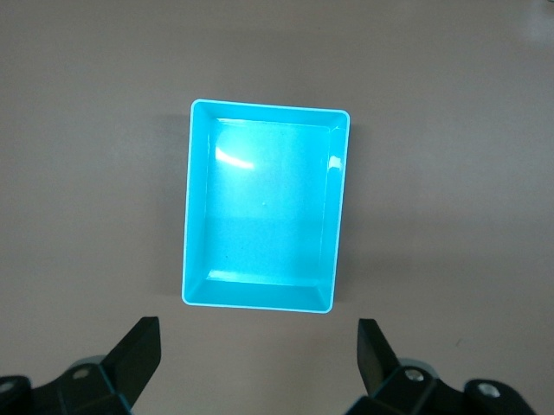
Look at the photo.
> Tell me the distance from the viewpoint to the blue container @ 259,207. In inches, please.
Around 24.5 in.
> Tell me the distance from the viewpoint to the surface at 536,383. In inches, please.
Around 26.5 in.
> Tell me the distance from the viewpoint to the surface at 396,68. In inches, please.
Around 23.8 in.
